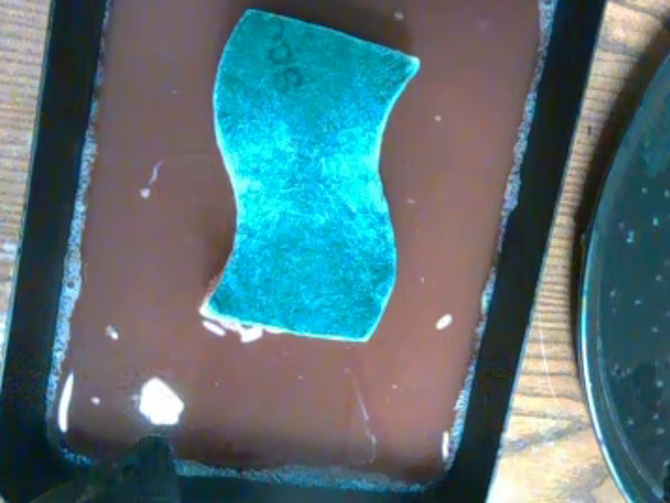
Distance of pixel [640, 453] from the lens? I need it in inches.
11
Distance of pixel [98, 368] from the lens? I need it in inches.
10
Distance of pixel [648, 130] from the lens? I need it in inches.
10
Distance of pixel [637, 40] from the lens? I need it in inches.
10
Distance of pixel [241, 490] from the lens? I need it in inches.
10
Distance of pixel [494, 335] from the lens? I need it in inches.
10
